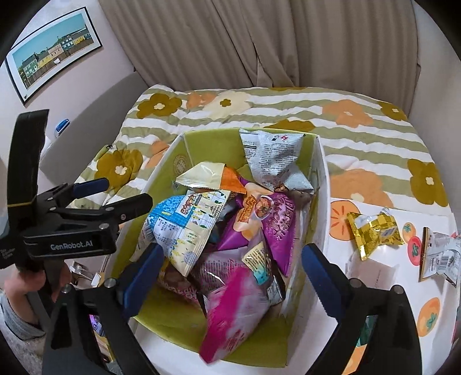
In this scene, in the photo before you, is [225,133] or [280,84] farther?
[280,84]

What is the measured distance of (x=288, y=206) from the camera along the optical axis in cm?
23.9

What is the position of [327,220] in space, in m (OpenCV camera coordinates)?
(0.095, 0.024, 0.157)

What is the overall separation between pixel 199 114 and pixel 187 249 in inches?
34.58

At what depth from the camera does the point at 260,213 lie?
23.3 centimetres

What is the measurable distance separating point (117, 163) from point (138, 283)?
32.69 inches

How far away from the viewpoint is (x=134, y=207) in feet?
0.45

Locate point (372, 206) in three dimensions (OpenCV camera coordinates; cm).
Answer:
(26.4, 1.9, 25.3)

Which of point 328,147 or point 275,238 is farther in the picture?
point 328,147

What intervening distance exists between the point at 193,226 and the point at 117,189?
67.8 cm

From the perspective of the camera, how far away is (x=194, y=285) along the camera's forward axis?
0.656 feet

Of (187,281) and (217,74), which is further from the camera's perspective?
(217,74)

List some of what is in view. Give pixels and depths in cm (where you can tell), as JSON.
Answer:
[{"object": "pink Oishi bag", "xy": [236, 315]}, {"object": "quilted flower-print bedspread", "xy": [360, 136], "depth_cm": 56.9}, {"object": "green-lined cardboard box", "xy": [320, 185], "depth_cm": 20.1}, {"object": "blue-and-cream bag", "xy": [184, 231], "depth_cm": 18.9}, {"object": "grey printed bag", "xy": [274, 156], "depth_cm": 22.1}, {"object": "small silver packet", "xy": [438, 257]}]

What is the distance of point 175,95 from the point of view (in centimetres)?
101.3

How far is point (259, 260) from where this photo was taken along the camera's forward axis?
0.19 metres

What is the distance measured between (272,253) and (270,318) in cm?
9.3

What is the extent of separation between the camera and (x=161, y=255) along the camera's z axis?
10.4 cm

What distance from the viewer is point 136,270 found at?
78 millimetres
